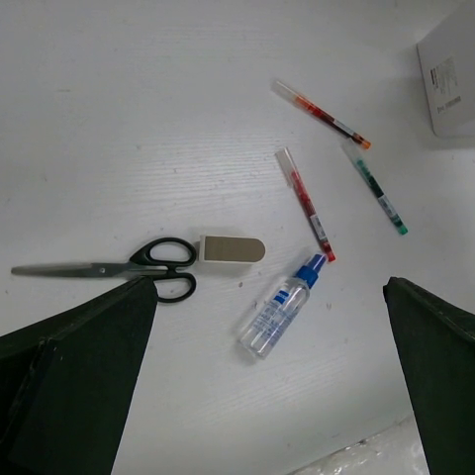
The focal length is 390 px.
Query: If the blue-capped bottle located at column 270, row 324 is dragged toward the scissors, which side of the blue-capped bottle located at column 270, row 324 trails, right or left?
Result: Right.
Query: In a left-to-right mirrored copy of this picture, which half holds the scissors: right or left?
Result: Right.
